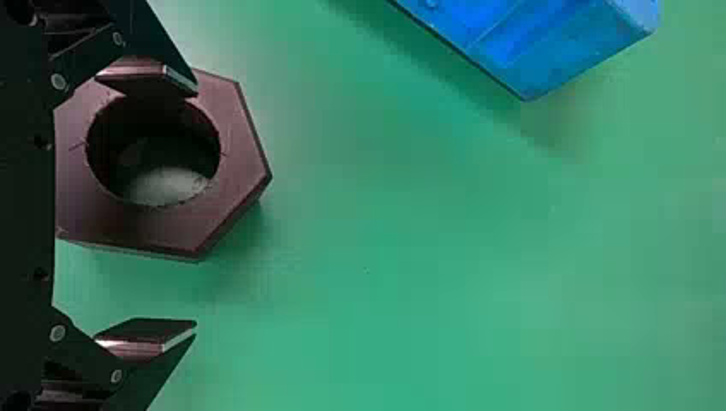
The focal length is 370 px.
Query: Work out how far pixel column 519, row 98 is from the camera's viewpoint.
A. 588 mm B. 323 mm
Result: B
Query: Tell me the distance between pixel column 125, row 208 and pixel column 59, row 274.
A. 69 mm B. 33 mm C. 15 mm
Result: A
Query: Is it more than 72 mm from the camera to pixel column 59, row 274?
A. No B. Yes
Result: B
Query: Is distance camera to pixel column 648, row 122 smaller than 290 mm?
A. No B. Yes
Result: A
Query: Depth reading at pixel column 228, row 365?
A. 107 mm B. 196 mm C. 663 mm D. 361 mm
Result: B
